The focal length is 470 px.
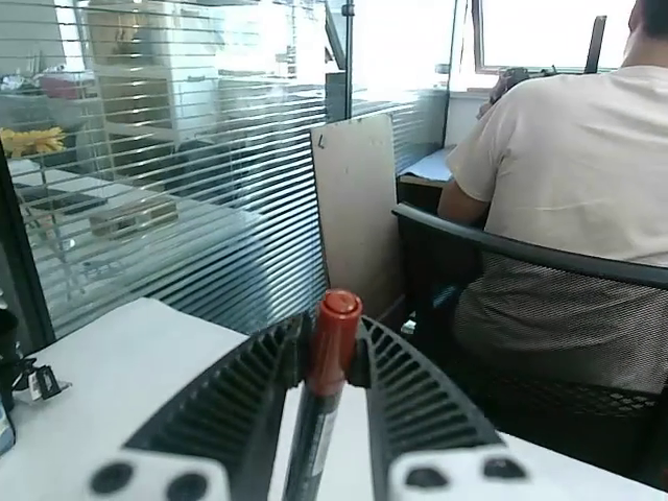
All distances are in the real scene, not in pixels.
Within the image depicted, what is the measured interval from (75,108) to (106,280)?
28.2cm

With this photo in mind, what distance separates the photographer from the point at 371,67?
145.7cm

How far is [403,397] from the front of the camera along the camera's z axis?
0.098m

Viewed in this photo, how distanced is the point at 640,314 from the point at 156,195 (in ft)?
2.776

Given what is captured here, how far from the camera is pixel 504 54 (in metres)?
2.015

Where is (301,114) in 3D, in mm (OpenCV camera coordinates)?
(-106, -347, 1194)

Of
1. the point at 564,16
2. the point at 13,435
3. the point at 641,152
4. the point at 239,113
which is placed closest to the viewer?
the point at 13,435

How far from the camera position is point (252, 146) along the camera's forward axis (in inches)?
41.96

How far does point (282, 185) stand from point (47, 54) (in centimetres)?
58.3

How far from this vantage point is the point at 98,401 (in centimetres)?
59.0

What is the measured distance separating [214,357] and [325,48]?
897 mm

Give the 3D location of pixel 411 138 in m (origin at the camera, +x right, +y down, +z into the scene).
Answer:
(0.264, -0.433, 1.808)

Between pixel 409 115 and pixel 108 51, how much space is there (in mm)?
1204

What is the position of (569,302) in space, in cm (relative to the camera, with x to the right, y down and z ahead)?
(36.8, 8.3, 76.7)

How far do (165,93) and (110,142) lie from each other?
0.144 metres

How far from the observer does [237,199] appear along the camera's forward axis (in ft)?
3.455

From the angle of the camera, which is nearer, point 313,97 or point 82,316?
point 82,316

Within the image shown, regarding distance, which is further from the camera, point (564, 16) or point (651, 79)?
point (564, 16)

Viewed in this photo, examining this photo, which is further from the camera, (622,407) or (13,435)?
(622,407)

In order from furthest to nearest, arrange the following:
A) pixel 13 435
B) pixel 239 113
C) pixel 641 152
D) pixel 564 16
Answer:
pixel 564 16 → pixel 239 113 → pixel 641 152 → pixel 13 435

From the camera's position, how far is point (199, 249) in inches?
38.61

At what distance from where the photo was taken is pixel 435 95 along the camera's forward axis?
195.5 centimetres

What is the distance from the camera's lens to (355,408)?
1.905 feet
